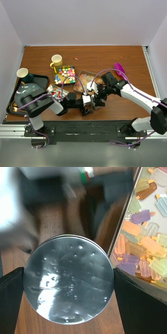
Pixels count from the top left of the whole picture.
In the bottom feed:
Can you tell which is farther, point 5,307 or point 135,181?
point 135,181

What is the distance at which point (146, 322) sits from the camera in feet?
0.30

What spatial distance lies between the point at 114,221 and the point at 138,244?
49 millimetres

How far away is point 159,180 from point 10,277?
0.22m

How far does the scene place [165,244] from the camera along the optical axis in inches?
8.88

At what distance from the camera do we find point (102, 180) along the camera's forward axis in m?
0.11

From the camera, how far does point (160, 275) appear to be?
229 mm

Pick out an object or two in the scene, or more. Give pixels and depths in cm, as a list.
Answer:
- round silver metal lid (69, 281): 13.3 cm

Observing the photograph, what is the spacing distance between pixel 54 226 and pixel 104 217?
8.9 centimetres

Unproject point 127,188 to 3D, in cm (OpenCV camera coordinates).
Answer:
(3.2, -4.6, 11.8)

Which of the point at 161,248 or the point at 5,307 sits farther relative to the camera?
the point at 161,248

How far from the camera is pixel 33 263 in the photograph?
12.9 cm

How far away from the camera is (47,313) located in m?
0.13

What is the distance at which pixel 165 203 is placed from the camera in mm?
222

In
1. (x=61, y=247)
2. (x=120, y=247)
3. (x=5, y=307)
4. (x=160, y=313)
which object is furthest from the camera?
(x=120, y=247)

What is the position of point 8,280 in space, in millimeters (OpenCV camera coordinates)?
(-54, 22, 107)

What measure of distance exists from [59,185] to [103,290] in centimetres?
9.2

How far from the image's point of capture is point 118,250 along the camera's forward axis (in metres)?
0.22
